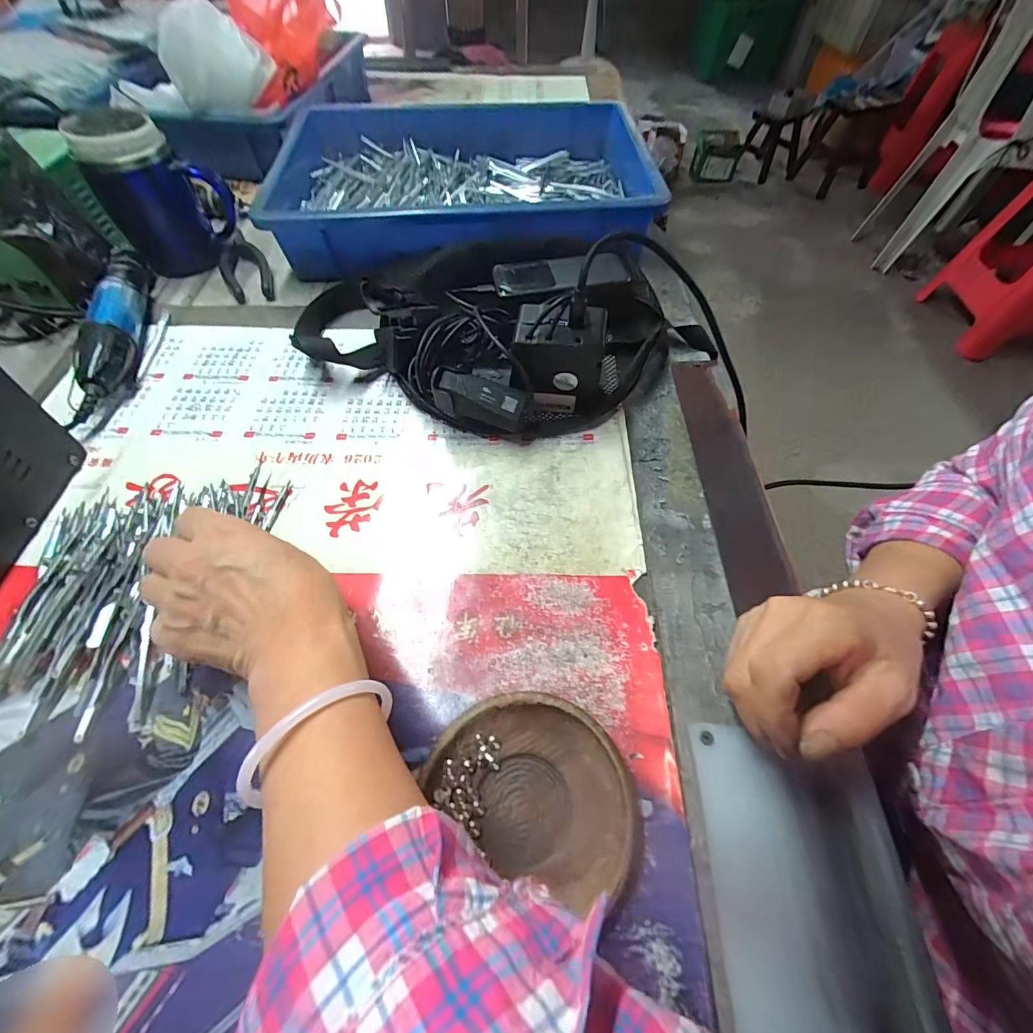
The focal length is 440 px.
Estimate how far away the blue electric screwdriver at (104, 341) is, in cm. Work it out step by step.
Edges: (126, 250), (85, 424)
True span parallel to the image plane ≈ 17.7 cm
Span in the image = √((126 - 85)² + (424 - 250)²) = 179 px
Depth = focal length × true span / span in the image = 440 × 17.7 / 179 = 43.5 cm
